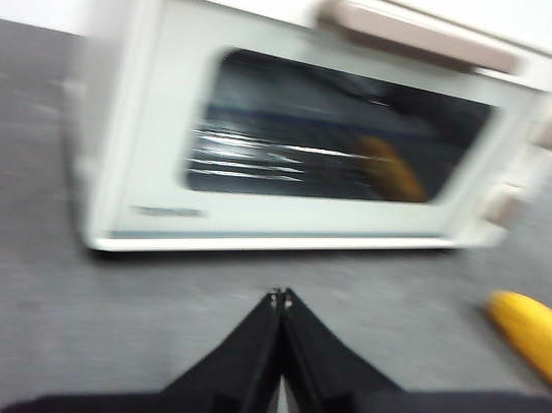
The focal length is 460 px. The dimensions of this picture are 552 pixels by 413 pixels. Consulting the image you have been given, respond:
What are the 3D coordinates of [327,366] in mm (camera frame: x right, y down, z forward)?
(10, 30, 86)

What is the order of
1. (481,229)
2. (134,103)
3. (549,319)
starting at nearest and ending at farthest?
(134,103), (549,319), (481,229)

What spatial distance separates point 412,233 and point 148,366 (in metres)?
0.240

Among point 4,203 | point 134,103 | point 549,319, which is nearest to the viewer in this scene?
point 134,103

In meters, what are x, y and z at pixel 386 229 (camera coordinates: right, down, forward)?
(0.088, 0.018, 0.369)

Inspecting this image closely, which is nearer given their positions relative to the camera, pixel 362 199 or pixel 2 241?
pixel 2 241

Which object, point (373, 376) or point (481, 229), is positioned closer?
point (373, 376)

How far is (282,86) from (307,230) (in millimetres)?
117

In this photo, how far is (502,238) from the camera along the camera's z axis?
1.718 feet

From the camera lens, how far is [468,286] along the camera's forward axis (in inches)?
16.28

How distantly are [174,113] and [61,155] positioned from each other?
0.194 metres

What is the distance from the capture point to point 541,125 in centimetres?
35.6

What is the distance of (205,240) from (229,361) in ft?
0.669

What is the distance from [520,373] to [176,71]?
1.034 feet

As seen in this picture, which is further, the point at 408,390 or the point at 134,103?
the point at 408,390

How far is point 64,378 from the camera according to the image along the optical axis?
221 mm

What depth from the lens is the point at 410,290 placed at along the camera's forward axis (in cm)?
37.9

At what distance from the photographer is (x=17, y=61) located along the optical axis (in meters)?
0.500

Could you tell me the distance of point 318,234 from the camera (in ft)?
1.104

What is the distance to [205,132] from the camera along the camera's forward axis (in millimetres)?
243

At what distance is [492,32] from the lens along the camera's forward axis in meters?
0.278

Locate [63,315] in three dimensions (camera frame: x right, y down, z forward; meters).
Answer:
(-0.114, 0.059, 0.250)

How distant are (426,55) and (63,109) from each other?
34.3cm
